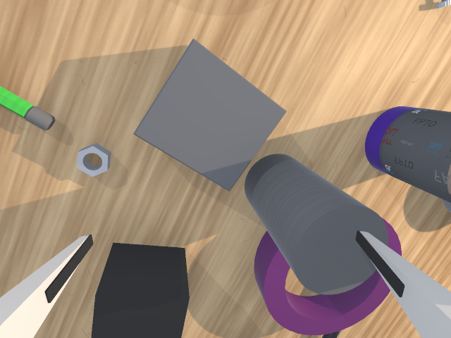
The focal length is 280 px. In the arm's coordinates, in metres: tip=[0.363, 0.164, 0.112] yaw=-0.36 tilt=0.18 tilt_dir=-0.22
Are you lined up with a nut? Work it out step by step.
Nut: pixel (89, 167)
Where the gripper would land: (202, 172)
Offset right in the image: about -0.066 m
Offset up in the image: about 0.009 m
Image right, in the arm's axes = (cos(yaw), sin(yaw)) = (cos(-0.36), sin(-0.36)) = (0.936, -0.352)
Image up, in the arm's axes = (-sin(yaw), cos(yaw)) = (0.352, 0.936)
Move = offset right * image right + offset up * image up = -0.066 * (0.936, -0.352) + 0.009 * (0.352, 0.936) = (-0.059, 0.032) m
Target = tip + move = (0.363, 0.164) + (-0.059, 0.032) = (0.304, 0.196) m
Length of the move = sqrt((-0.059)^2 + 0.032^2) = 0.067 m
Lined up (within 0.02 m)? 0.067 >= 0.02, so no
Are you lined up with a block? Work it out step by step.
Block: pixel (209, 117)
Where the gripper would land: (202, 172)
Offset right in the image: about 0.001 m
Offset up in the image: about 0.039 m
Image right, in the arm's axes = (cos(yaw), sin(yaw)) = (cos(-0.36), sin(-0.36)) = (0.936, -0.352)
Image up, in the arm's axes = (-sin(yaw), cos(yaw)) = (0.352, 0.936)
Move = offset right * image right + offset up * image up = 0.001 * (0.936, -0.352) + 0.039 * (0.352, 0.936) = (0.015, 0.036) m
Target = tip + move = (0.363, 0.164) + (0.015, 0.036) = (0.378, 0.200) m
Length of the move = sqrt(0.015^2 + 0.036^2) = 0.039 m
Lined up (within 0.02 m)? 0.039 >= 0.02, so no
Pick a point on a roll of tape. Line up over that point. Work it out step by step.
Roll of tape: pixel (318, 306)
Where the gripper would land: (202, 172)
Offset right in the image: about 0.088 m
Offset up in the image: about -0.117 m
Image right, in the arm's axes = (cos(yaw), sin(yaw)) = (cos(-0.36), sin(-0.36)) = (0.936, -0.352)
Image up, in the arm's axes = (-sin(yaw), cos(yaw)) = (0.352, 0.936)
Move = offset right * image right + offset up * image up = 0.088 * (0.936, -0.352) + (-0.117) * (0.352, 0.936) = (0.041, -0.140) m
Target = tip + move = (0.363, 0.164) + (0.041, -0.140) = (0.404, 0.024) m
Length of the move = sqrt(0.041^2 + (-0.140)^2) = 0.146 m
Lined up before moving (within 0.02 m)? 0.146 >= 0.02, so no
